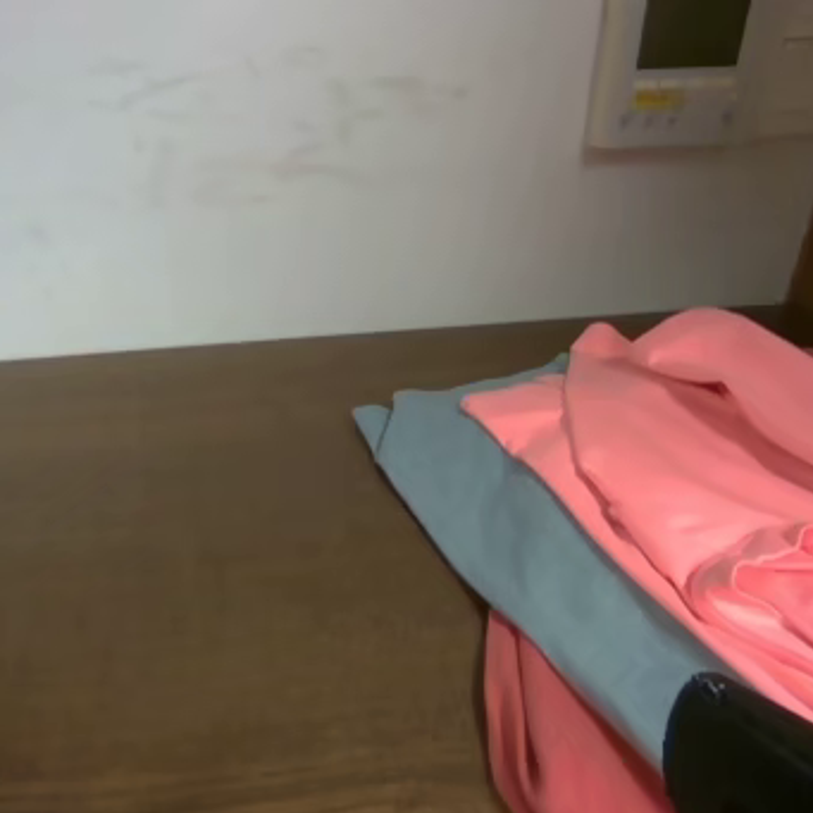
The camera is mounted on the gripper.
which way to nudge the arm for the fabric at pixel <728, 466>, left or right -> right
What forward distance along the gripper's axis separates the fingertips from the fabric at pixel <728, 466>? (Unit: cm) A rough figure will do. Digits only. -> 28
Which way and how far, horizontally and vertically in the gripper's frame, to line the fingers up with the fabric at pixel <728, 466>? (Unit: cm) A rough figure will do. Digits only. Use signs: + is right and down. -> (21, 11)
